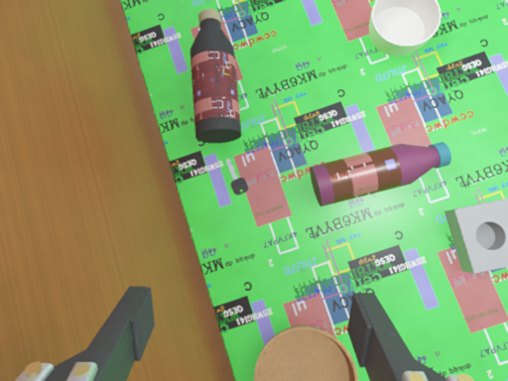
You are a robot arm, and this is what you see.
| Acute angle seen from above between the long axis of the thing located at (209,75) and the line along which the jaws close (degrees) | 83 |
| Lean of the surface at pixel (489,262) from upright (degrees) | 90 |
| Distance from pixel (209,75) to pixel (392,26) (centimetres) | 26.5 |
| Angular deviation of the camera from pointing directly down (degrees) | 9 |
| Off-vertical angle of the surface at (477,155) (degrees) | 90 |
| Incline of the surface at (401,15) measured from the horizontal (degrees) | 0 |
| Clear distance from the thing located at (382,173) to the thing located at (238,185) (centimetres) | 8.3 |
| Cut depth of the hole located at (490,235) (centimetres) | 1.9 |
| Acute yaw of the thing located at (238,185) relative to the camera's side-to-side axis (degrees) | 67 |
